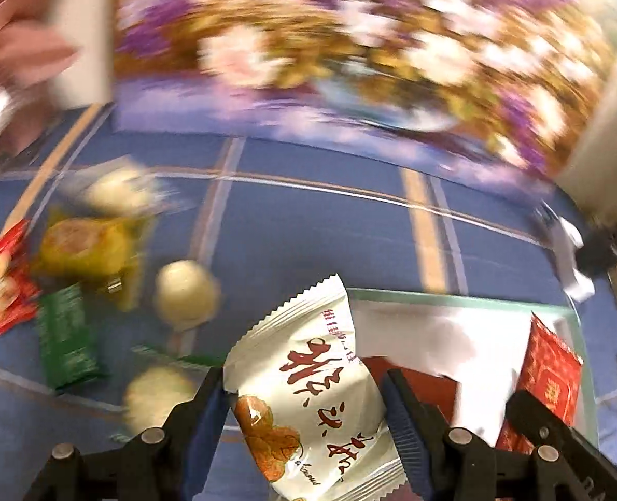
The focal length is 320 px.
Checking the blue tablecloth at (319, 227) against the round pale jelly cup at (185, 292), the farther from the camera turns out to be the blue tablecloth.
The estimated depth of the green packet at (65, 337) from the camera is 0.16 m.
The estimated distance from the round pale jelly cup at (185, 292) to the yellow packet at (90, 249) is 0.08 m.
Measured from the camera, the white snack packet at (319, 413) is 0.09 m away.
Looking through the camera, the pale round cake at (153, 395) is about 0.16 m away.
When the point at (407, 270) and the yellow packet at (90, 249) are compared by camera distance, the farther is the point at (407, 270).
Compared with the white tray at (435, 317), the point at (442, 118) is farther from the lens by 0.07 m.
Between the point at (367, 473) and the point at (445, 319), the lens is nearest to the point at (367, 473).
